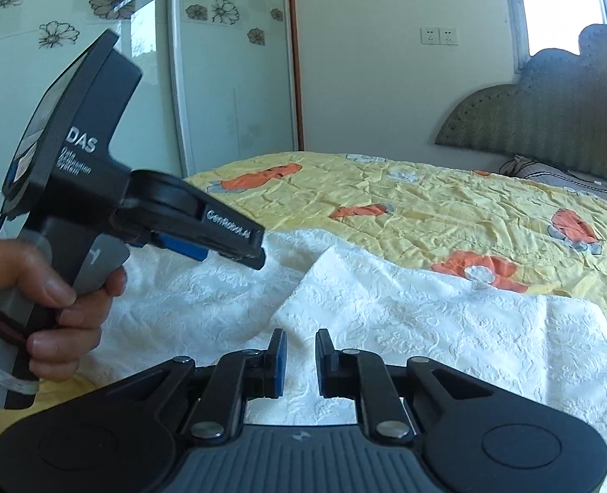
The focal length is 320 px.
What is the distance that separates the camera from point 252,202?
481 millimetres

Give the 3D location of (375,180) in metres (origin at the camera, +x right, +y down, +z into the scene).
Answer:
(0.136, -0.125, 0.582)

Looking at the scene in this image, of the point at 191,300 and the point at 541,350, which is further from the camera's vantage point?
the point at 191,300

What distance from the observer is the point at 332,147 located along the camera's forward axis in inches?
64.22

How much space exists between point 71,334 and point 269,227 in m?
0.28

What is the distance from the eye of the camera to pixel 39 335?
102 mm

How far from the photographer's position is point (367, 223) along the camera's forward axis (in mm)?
391

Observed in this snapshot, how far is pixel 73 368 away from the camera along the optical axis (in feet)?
0.41

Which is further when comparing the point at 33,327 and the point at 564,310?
the point at 564,310

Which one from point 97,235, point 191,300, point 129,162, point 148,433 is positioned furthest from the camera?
point 129,162

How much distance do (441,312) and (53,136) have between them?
232 mm

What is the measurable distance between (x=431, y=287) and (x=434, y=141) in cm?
134.9

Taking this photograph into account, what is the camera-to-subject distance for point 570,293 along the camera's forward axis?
0.22 metres

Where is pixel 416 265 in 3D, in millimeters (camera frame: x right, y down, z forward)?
(108, 18, 291)

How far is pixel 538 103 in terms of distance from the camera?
984mm

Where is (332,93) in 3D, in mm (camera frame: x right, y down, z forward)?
(152, -790, 1500)

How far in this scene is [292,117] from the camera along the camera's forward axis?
5.250 feet

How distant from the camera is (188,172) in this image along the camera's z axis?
1066 millimetres

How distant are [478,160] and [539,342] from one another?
1.36 metres

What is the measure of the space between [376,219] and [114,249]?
0.32 meters

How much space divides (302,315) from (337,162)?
2.001ft

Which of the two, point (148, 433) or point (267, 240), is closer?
point (148, 433)

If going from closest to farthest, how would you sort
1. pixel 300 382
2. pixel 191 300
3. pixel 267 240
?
pixel 300 382, pixel 191 300, pixel 267 240
